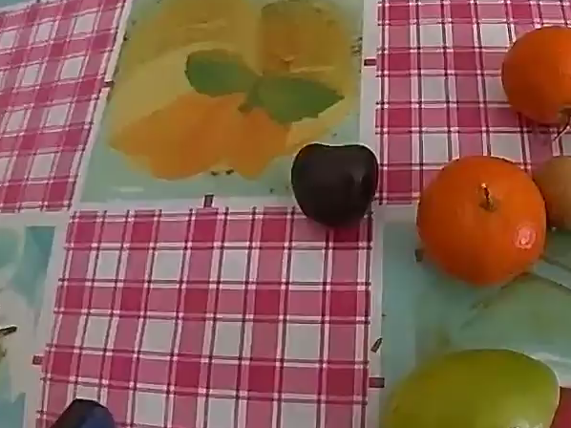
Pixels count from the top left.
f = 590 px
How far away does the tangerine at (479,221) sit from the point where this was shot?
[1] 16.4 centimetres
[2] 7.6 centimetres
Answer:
1
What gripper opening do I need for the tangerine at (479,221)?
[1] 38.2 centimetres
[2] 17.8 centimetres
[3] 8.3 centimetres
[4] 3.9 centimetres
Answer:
4
